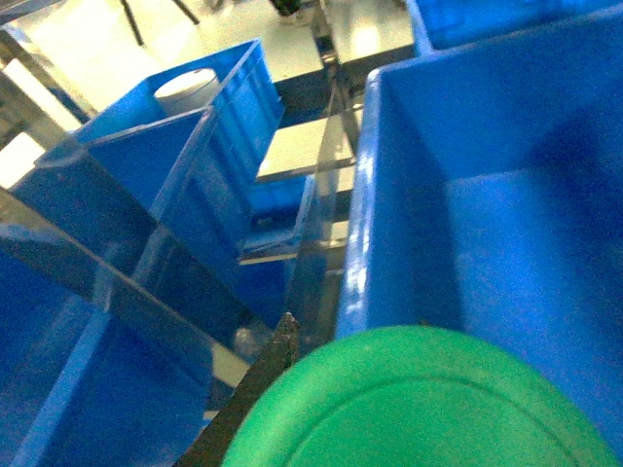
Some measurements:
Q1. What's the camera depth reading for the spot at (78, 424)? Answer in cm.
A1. 24.8 centimetres.

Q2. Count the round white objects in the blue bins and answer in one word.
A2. One

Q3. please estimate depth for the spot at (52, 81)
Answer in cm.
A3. 95.4 centimetres.

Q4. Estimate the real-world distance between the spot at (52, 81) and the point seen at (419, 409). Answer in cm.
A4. 119.0 centimetres.

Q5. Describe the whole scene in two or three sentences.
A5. Several blue plastic bins sit on a metal rack or frame, with a large, empty-looking bin on the right. A small round white object rests in a bin toward the upper left. A rounded green object fills the bottom of the view, close to the camera.

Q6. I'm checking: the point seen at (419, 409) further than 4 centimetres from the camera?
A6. Yes.

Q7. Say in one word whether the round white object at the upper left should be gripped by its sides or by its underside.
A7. Sides

